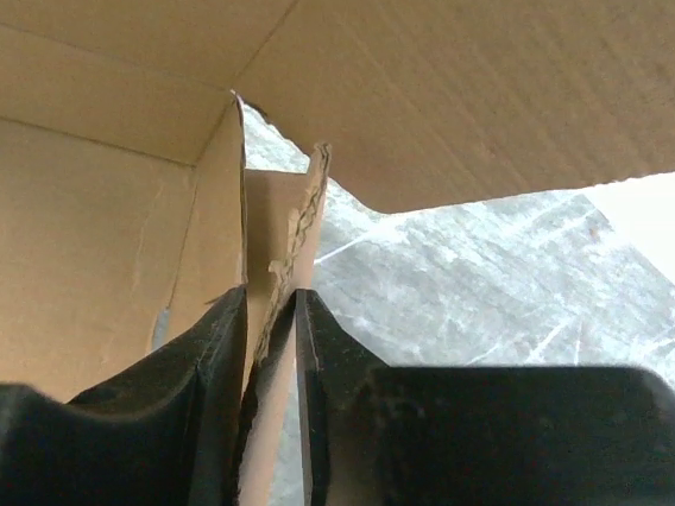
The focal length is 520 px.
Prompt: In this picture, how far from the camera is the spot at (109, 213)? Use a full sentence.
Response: From the lens, the spot at (109, 213) is about 22.7 centimetres away.

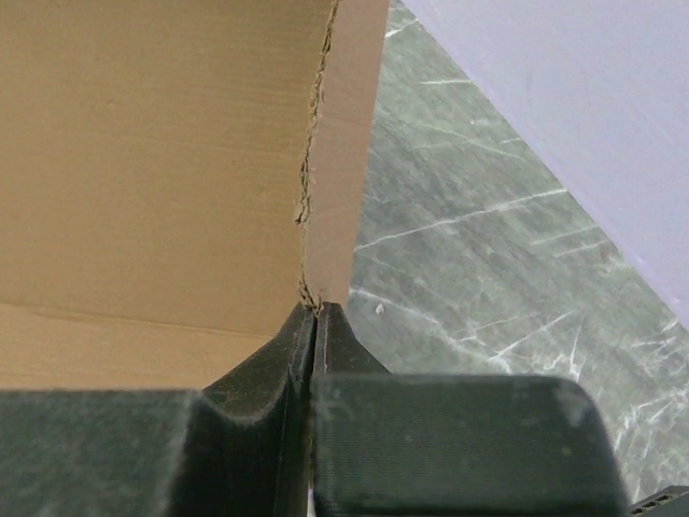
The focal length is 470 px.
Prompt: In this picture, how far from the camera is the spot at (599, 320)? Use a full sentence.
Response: From the lens, the spot at (599, 320) is about 41.7 centimetres away.

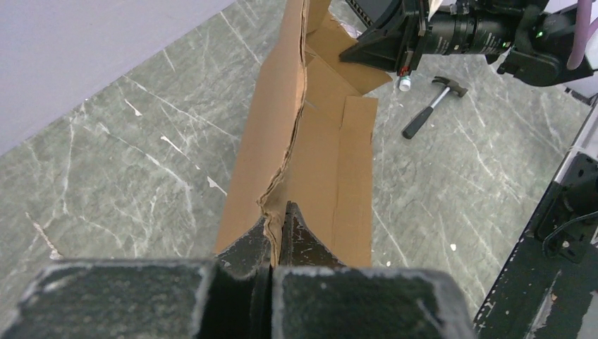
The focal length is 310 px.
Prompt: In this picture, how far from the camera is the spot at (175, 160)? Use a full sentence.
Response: From the lens, the spot at (175, 160) is about 50.0 centimetres away.

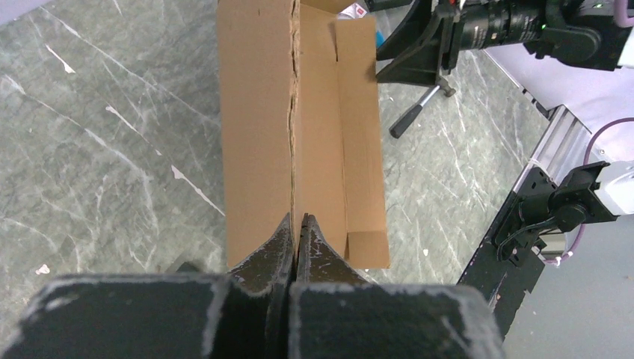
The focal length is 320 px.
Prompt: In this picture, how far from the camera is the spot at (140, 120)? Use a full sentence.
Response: From the lens, the spot at (140, 120) is about 42.9 centimetres away.

